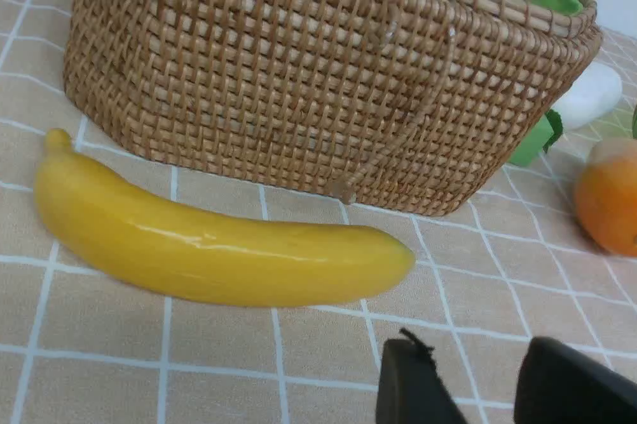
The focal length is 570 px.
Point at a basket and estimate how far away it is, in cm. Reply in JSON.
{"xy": [366, 102], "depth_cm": 24.5}
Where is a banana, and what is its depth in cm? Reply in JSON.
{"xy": [203, 256], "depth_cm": 19.1}
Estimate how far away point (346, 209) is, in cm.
28.9
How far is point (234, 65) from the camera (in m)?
0.23
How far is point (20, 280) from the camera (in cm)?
19.5
